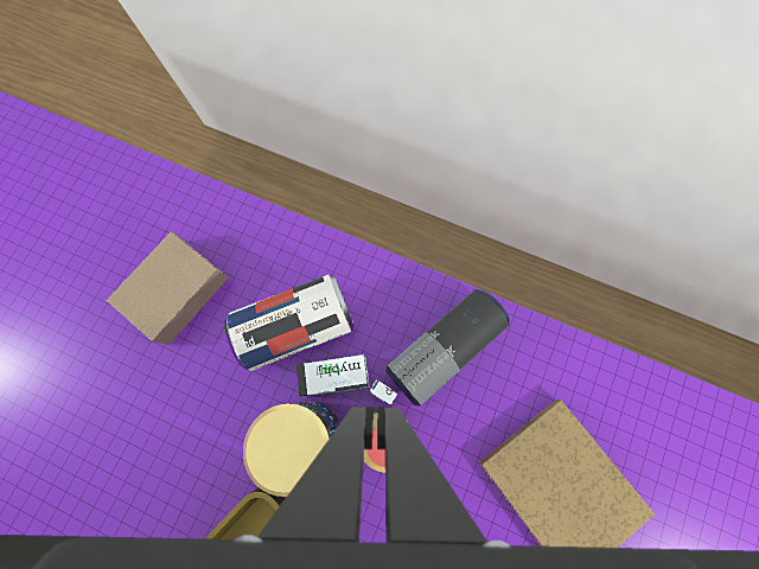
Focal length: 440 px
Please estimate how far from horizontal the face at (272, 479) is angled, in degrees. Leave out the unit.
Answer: 0
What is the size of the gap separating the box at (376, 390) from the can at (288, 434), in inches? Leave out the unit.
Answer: 1.8
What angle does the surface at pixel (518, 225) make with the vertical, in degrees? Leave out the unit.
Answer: 0
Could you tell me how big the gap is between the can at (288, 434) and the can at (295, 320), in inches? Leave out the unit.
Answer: 1.9
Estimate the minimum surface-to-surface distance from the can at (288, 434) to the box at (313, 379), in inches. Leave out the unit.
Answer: 0.2
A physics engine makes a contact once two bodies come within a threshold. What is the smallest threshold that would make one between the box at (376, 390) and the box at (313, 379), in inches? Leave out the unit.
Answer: 0.2
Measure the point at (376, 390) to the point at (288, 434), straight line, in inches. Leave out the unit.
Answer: 3.8
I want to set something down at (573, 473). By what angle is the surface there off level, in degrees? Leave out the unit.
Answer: 0
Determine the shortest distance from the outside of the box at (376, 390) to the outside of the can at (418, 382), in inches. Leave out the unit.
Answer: 0.2
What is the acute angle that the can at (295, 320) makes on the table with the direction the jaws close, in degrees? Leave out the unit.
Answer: 23
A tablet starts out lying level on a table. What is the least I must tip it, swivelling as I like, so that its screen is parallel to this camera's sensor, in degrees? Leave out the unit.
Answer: 14
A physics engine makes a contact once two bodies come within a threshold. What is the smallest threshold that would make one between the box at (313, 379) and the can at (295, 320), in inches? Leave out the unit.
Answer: 0.5
